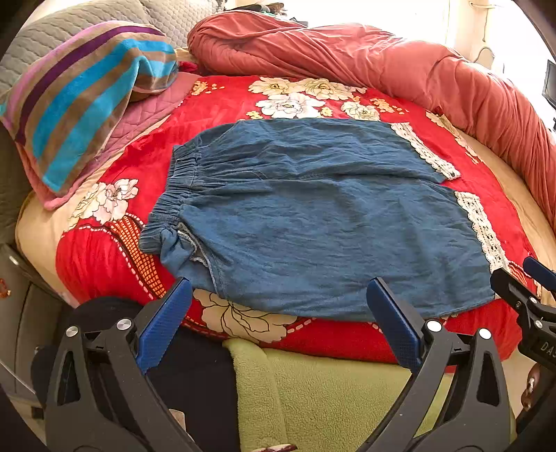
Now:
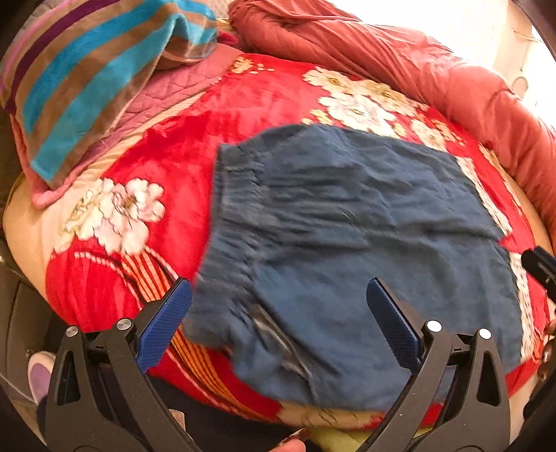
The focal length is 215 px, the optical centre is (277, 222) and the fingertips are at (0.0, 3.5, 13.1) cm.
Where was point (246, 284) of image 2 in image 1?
[176, 214]
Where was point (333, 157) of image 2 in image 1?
[252, 139]
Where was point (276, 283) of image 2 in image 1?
[197, 214]
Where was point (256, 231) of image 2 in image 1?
[190, 189]
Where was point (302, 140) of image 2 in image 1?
[230, 133]
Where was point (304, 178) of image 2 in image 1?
[227, 156]
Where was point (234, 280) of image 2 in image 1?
[170, 212]
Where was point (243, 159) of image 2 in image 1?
[188, 152]
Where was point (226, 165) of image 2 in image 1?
[177, 158]
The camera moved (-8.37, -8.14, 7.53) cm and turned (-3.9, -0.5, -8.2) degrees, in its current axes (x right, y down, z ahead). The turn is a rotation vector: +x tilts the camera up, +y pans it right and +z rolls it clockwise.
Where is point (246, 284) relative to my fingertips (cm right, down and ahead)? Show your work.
Match in image 1: (176, 214)
Lens distortion: small
Corrected for the turn = (176, 214) rotated by (3.9, 0.5, 8.2) degrees = (181, 185)
Disparity in y = 185 - 284 = -99 px
Pixels from centre = 185 - 222 = -37 px
Depth = (focal length * move down - pixels from centre * move ahead) / disparity = (215 * (-8.14) - (-37) * 7.53) / (-99) = (-1750.1 - (-278.61)) / (-99) = -1471.49 / (-99) = 14.9 cm
Right of the camera ≈ -2.2 cm
Down from the camera ≈ 4.5 cm
From the fingertips = (right, down, depth) - fingertips = (-2.2, 4.5, 14.9) - (0.0, 3.5, 13.1) = (-2.2, 1.0, 1.8) cm
If I closed now, would that point be between the fingertips? maybe
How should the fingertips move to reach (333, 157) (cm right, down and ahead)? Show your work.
Match in image 1: (252, 139)
Lens distortion: too large to triangulate
Depth ≈ 23.6 cm
Right of the camera ≈ 6.6 cm
Down from the camera ≈ -7.5 cm
From the fingertips = (right, down, depth) - fingertips = (6.6, -7.5, 23.6) - (0.0, 3.5, 13.1) = (6.6, -11.0, 10.5) cm
If I closed now, would that point be between the fingertips? no
